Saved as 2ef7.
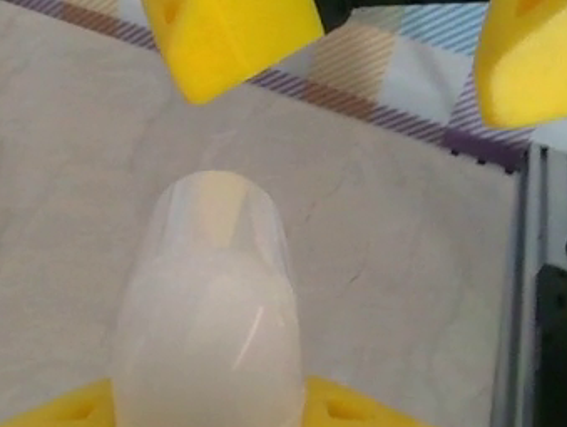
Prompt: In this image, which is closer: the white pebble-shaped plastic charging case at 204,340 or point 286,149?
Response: The white pebble-shaped plastic charging case at 204,340

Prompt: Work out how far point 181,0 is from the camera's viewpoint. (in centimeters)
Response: 13.6 centimetres

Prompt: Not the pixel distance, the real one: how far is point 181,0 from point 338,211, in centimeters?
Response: 47.8 centimetres

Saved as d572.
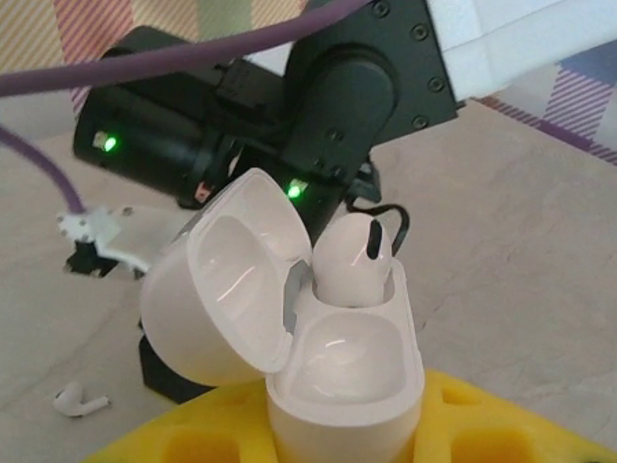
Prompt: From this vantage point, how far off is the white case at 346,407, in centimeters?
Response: 6.6 centimetres

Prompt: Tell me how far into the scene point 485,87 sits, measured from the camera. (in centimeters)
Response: 21.1 centimetres

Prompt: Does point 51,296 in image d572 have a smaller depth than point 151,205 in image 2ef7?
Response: Yes

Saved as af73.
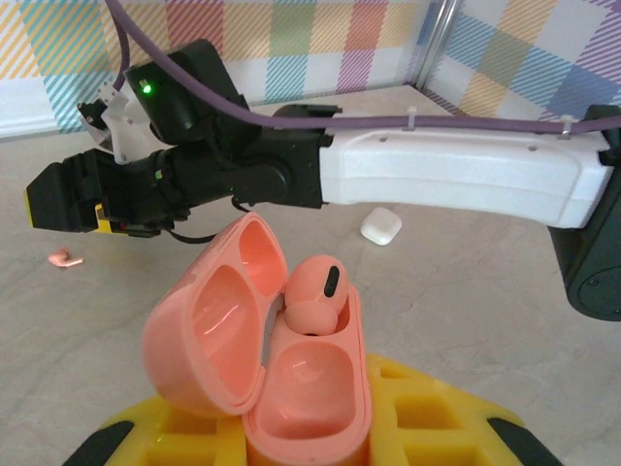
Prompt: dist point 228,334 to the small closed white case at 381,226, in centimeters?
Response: 44.1 centimetres

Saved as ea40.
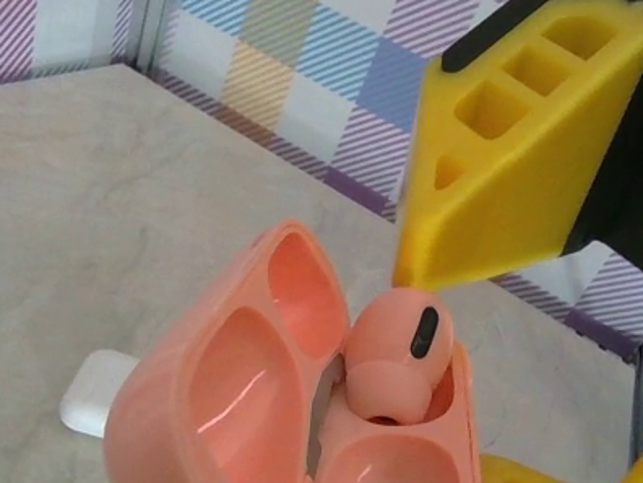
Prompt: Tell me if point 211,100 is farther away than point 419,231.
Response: Yes

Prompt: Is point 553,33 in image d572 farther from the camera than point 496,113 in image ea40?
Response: Yes

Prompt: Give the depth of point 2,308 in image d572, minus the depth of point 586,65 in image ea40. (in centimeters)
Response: 32.5 centimetres

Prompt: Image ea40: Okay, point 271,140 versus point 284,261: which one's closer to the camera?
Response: Point 284,261

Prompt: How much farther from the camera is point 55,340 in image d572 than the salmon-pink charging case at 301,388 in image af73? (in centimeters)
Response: 34.0 centimetres

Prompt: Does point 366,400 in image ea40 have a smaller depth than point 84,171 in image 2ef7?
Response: Yes

